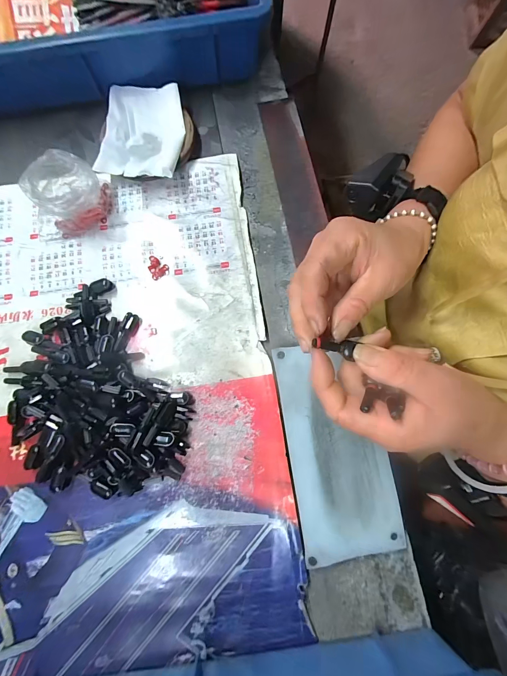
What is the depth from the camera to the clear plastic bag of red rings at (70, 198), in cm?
32.5
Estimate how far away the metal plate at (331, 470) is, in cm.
28.6
